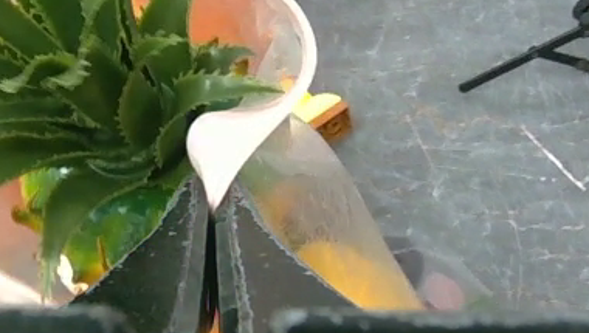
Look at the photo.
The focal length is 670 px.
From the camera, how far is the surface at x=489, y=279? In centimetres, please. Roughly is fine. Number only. 48
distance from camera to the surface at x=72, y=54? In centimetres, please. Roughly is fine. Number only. 14
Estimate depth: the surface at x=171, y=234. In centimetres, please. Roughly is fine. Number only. 11
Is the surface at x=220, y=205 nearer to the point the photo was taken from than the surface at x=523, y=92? yes
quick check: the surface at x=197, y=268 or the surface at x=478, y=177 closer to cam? surface at x=197, y=268
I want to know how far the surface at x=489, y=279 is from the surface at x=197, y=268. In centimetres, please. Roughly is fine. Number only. 42
